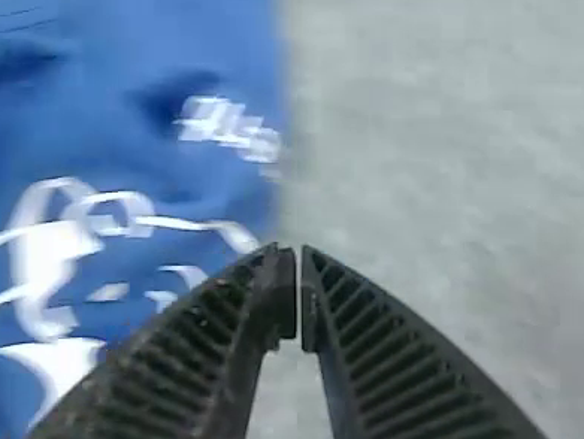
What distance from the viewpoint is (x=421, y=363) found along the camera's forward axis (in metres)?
0.100

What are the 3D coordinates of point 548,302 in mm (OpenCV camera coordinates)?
(117, 38, 306)

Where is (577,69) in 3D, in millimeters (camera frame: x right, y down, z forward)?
(132, -70, 305)

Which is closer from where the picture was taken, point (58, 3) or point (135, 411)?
point (135, 411)

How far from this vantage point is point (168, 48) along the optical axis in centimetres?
28.7

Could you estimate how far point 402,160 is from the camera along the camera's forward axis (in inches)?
11.73

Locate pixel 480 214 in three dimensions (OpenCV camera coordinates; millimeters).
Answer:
(85, -2, 302)

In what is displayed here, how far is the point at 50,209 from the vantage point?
0.282 meters

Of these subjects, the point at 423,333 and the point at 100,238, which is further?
the point at 100,238

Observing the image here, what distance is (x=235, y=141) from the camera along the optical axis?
29.0cm

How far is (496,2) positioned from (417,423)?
10.09 inches

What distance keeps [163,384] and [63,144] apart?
0.681 ft

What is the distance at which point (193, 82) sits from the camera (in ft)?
0.945

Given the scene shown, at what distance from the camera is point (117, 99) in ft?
0.936

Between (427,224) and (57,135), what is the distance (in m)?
0.161

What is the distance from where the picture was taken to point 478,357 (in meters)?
0.303

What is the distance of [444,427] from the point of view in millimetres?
89

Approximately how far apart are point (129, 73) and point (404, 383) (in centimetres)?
22.2

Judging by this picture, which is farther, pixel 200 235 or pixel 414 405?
pixel 200 235

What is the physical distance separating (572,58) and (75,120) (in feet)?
0.730

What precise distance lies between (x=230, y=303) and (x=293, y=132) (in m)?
0.182
